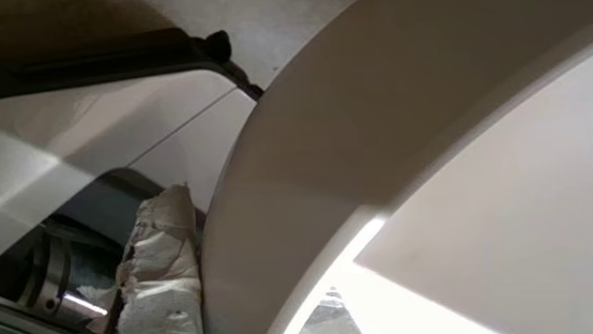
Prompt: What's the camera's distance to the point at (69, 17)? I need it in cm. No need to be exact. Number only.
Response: 66

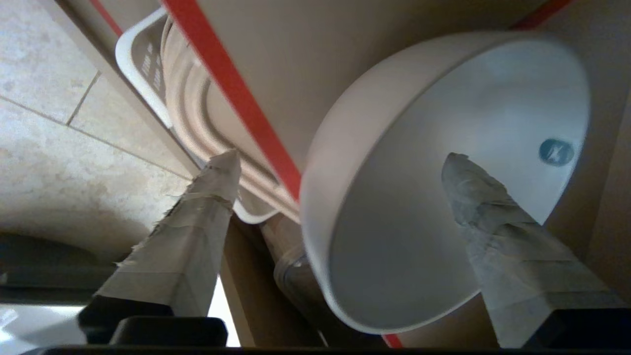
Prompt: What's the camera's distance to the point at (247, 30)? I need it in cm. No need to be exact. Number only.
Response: 11

